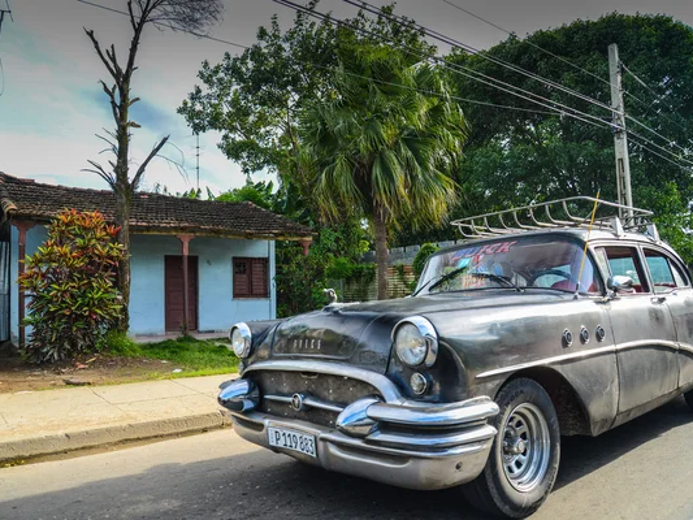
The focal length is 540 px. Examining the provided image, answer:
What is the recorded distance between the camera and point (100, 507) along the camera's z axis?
334 centimetres

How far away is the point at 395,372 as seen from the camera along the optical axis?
2.74 m

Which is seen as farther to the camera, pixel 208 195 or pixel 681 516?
pixel 208 195

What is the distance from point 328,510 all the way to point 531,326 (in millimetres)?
1551

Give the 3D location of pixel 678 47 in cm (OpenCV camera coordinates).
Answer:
(1128, -724, 1870)

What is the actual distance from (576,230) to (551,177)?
57.8ft

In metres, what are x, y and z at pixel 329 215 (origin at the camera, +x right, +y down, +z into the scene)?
(-0.42, -1.09, 13.18)

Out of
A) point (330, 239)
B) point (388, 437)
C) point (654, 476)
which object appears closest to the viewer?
point (388, 437)

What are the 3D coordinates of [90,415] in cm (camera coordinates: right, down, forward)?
(-272, 165, 569)

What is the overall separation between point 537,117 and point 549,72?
2.12 meters

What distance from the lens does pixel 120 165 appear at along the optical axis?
10649 millimetres

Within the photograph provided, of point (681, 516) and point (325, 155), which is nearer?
point (681, 516)

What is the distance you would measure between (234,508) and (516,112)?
22.6m

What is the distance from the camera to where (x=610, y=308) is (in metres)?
3.66

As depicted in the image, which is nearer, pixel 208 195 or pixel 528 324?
pixel 528 324

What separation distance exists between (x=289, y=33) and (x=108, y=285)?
1394 centimetres

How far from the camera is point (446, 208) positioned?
12.5 meters

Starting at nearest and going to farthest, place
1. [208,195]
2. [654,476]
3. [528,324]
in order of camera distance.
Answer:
1. [528,324]
2. [654,476]
3. [208,195]

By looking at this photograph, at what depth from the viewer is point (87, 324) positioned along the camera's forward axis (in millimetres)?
9305

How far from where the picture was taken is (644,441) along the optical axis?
171 inches

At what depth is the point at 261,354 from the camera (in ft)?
11.7

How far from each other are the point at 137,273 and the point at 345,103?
690 cm

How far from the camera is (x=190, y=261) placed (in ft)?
49.6
